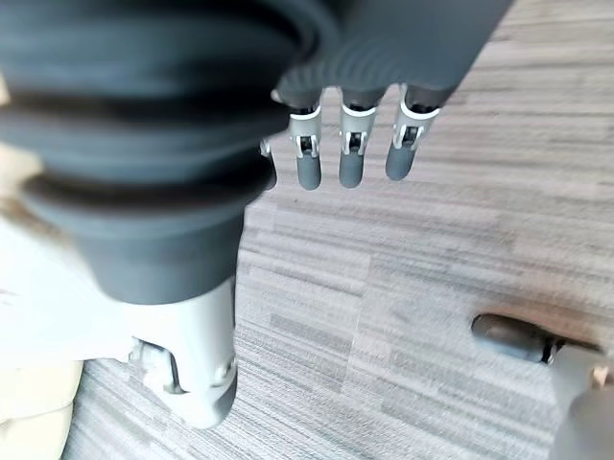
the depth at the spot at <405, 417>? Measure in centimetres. Around 57.0 centimetres
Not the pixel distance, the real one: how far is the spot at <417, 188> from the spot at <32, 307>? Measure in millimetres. Around 912 millimetres
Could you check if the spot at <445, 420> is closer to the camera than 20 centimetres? No
